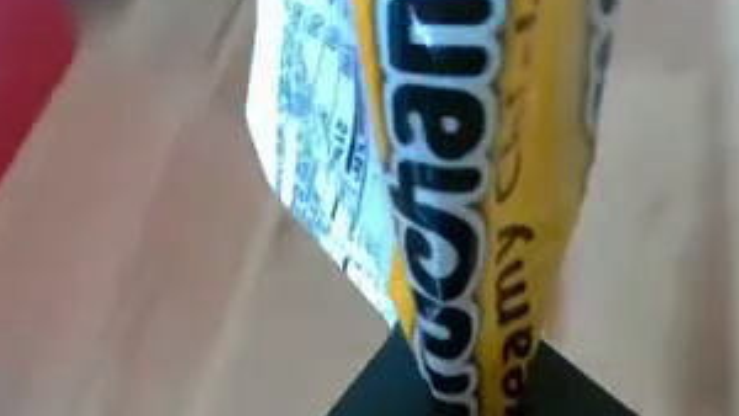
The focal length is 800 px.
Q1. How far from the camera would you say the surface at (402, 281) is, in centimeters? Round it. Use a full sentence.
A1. The camera sees the surface at (402, 281) at a depth of 7 cm.

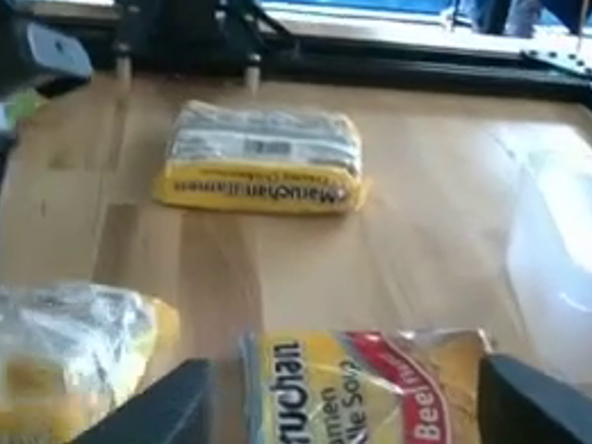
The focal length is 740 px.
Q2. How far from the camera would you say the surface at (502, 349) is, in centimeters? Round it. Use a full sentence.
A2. The camera sees the surface at (502, 349) at a depth of 37 cm.

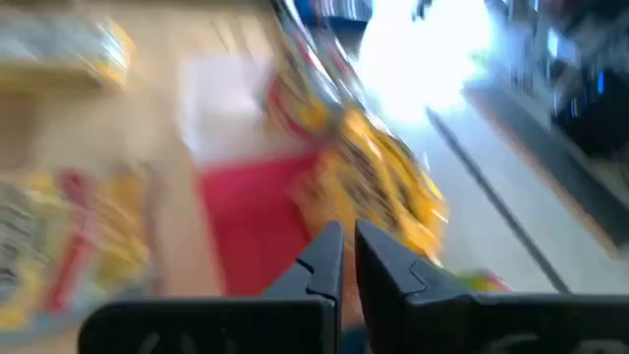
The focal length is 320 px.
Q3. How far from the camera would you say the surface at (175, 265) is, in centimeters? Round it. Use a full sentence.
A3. The camera sees the surface at (175, 265) at a depth of 27 cm.

